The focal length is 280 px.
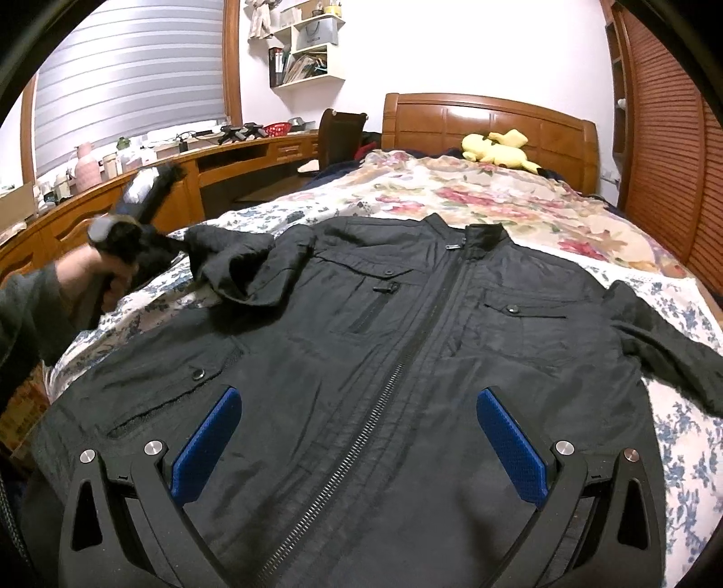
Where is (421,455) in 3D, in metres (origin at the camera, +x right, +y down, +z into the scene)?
(0.045, 0.109, 0.178)

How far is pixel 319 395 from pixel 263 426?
57mm

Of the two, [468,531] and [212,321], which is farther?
[212,321]

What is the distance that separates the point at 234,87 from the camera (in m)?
1.295

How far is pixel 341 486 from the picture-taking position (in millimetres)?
160

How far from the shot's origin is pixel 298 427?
0.204 m

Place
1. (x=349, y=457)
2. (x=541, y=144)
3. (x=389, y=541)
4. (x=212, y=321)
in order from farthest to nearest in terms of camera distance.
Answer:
(x=541, y=144)
(x=212, y=321)
(x=349, y=457)
(x=389, y=541)

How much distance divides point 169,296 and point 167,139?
1.439 metres

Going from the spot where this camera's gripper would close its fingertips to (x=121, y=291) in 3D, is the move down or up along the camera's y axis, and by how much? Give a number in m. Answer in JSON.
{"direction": "up", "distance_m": 0.053}

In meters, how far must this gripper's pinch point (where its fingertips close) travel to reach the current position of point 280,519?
0.114

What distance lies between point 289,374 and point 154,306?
261mm

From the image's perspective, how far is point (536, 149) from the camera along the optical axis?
124.7 centimetres

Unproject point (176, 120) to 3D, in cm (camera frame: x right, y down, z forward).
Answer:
(-107.5, -108.4, 109.5)

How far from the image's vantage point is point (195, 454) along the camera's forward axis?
6.9 centimetres

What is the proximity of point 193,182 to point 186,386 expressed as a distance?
117.0cm

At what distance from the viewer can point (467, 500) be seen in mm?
144

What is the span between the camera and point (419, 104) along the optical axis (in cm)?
145.4

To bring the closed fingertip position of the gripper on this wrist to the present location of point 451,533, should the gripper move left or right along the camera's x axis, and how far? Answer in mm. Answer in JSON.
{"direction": "right", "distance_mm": 56}

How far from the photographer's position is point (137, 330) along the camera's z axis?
0.290m

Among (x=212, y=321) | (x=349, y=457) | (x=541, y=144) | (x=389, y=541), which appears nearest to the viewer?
(x=389, y=541)

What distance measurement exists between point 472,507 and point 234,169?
5.018 ft

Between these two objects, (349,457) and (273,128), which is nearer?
(349,457)

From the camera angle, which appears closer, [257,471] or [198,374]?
[257,471]

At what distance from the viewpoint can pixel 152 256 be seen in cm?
40.9

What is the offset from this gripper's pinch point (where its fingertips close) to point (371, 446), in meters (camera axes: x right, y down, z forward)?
(0.007, 0.068, 0.059)

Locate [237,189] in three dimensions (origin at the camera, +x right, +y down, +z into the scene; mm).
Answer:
(-673, -631, 1334)

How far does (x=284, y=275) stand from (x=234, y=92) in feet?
6.019
